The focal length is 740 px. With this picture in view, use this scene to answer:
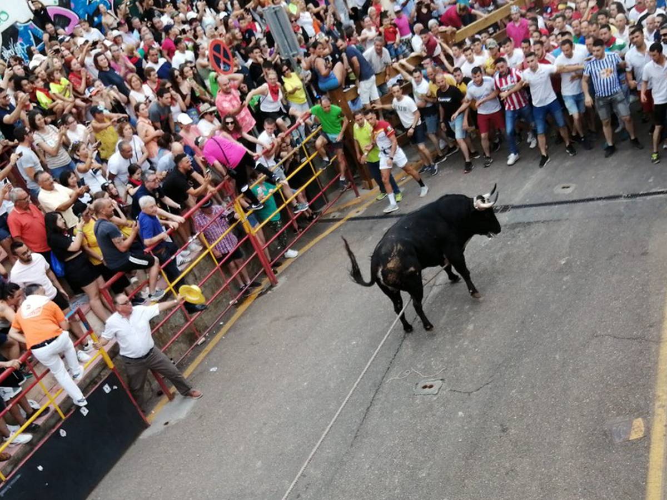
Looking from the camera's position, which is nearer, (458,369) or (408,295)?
(458,369)

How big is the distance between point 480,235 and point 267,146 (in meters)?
4.17

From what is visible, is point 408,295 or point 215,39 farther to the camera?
point 215,39

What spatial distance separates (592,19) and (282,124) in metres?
5.95

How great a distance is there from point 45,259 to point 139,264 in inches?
55.3

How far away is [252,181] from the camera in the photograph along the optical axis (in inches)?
479

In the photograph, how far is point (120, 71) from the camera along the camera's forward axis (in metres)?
14.7

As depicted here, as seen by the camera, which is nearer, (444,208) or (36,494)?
(36,494)

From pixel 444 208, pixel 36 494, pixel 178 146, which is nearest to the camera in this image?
pixel 36 494

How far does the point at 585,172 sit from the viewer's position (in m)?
11.9

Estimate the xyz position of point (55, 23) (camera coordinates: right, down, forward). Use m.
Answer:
(-6.51, -5.33, 17.33)

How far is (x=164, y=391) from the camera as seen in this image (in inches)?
394

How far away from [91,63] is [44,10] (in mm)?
3425

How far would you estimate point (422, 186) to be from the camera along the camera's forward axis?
43.7 feet

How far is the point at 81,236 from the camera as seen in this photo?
1005 cm

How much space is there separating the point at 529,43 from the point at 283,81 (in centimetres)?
457

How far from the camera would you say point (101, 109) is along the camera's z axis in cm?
1272

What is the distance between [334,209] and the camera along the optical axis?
14000 millimetres

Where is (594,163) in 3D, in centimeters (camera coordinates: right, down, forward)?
(429, -143, 1214)

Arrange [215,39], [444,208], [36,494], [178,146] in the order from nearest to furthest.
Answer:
[36,494], [444,208], [178,146], [215,39]

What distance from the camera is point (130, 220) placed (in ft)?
35.8

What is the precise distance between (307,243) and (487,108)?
13.4ft

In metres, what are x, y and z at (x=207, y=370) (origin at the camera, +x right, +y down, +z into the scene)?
(-1.76, 1.68, 10.32)
